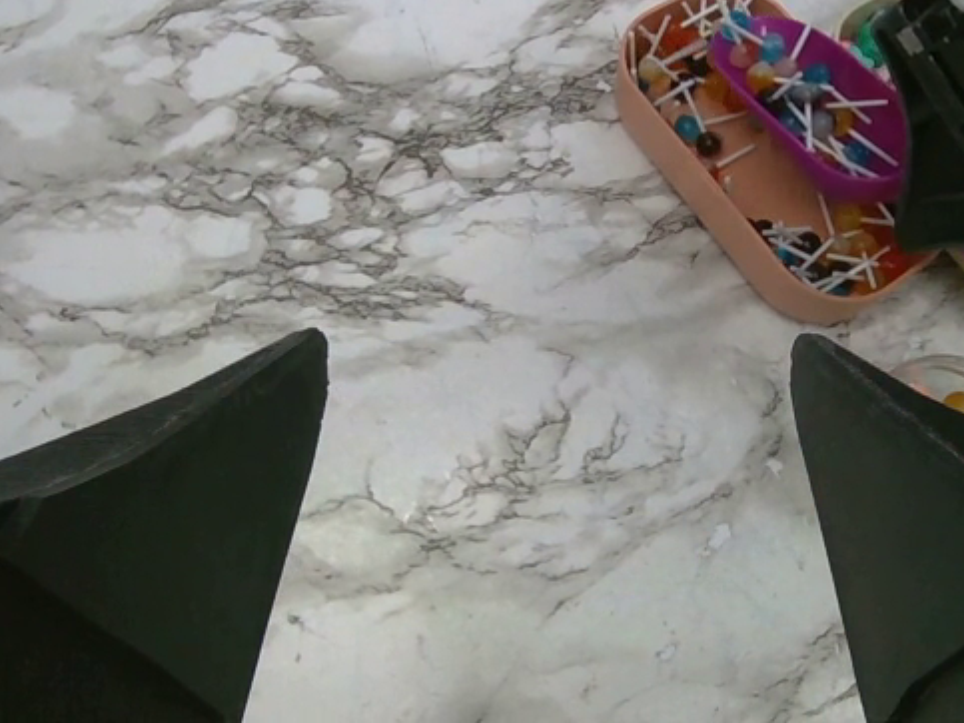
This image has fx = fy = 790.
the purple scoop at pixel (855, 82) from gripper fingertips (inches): 11.2
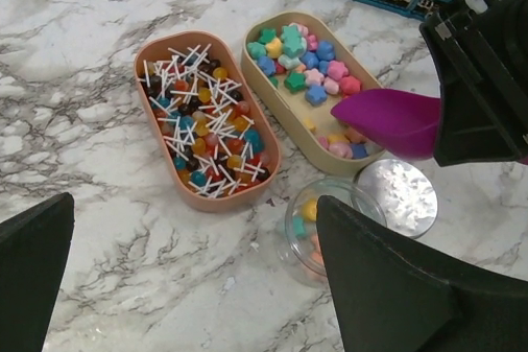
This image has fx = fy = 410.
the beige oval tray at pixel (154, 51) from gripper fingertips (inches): 12.3
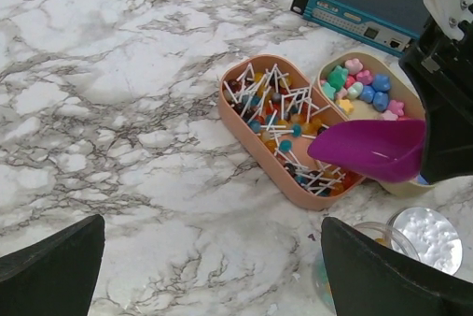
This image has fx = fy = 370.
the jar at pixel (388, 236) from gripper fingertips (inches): 12.2
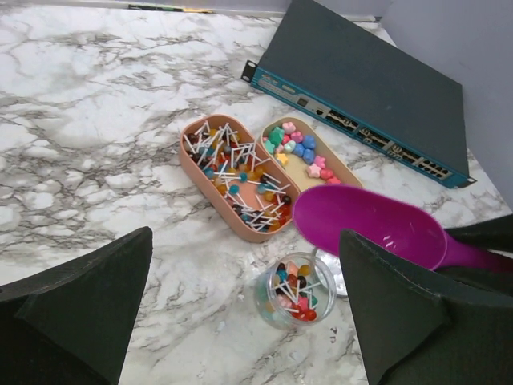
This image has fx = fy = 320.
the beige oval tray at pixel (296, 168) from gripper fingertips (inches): 14.6
